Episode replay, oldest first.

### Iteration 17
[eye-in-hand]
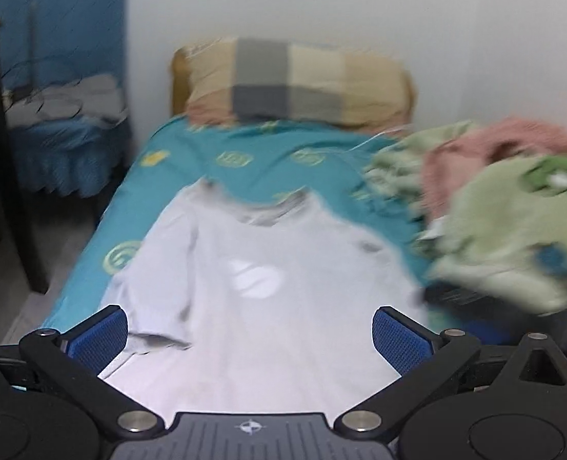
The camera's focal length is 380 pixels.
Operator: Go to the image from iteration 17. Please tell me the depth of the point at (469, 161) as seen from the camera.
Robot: Roughly 69 cm
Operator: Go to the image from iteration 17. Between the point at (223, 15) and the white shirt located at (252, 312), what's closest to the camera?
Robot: The white shirt located at (252, 312)

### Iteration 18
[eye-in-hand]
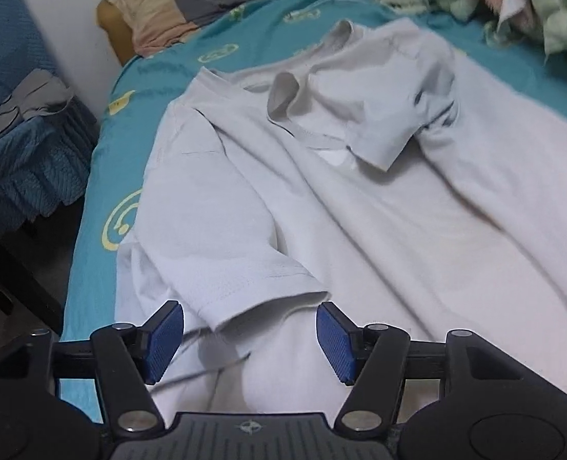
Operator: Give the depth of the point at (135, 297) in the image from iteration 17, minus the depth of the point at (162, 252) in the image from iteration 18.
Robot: 23 cm
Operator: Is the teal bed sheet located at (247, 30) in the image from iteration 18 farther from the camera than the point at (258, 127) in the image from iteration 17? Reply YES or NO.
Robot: NO
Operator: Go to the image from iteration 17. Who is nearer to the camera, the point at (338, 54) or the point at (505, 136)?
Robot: The point at (505, 136)
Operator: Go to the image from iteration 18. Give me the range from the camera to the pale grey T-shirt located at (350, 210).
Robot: Roughly 22 cm
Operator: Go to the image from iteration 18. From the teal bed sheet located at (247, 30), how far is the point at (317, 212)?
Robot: Roughly 56 cm
